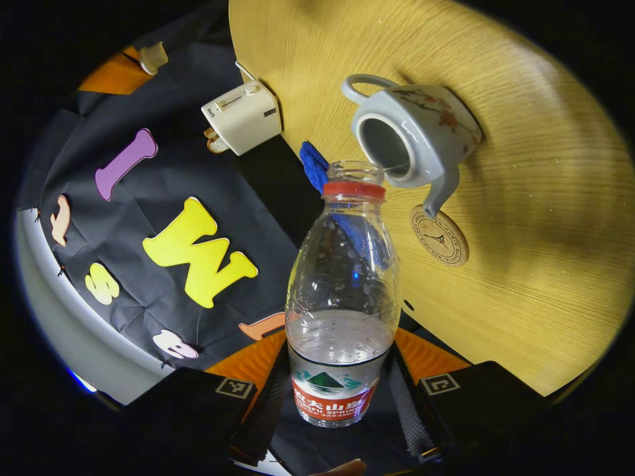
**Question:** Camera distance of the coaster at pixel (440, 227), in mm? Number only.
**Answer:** 232

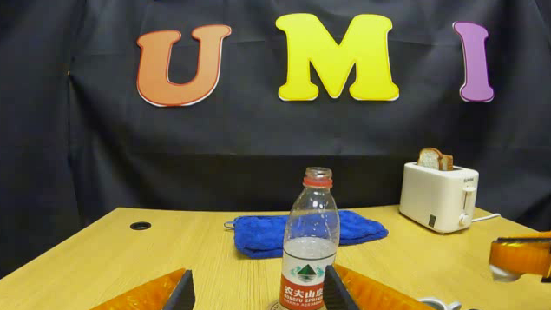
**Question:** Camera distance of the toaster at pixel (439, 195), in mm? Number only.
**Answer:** 511

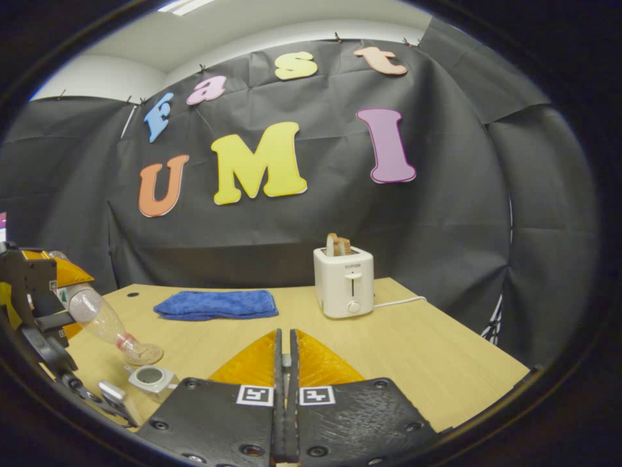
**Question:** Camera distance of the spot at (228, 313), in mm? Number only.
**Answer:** 482

